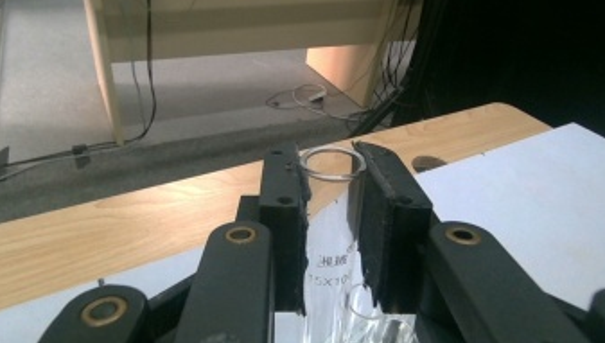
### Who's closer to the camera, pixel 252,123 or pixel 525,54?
In this photo, of pixel 252,123 and pixel 525,54, the one closer to the camera is pixel 525,54.

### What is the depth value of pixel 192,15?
Pixel 192,15 sits 1.33 m from the camera.

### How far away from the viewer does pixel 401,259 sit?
Pixel 401,259 lies at roughly 0.08 m from the camera.

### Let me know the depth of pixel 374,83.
The distance from the camera to pixel 374,83 is 1.88 m.

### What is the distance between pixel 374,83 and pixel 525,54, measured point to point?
Going straight from pixel 374,83 to pixel 525,54 covers 0.75 m.

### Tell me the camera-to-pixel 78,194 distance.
The z-distance from the camera to pixel 78,194 is 1.25 m.

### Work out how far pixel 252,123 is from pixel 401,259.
distance from pixel 252,123 to pixel 401,259 is roughly 1.68 m

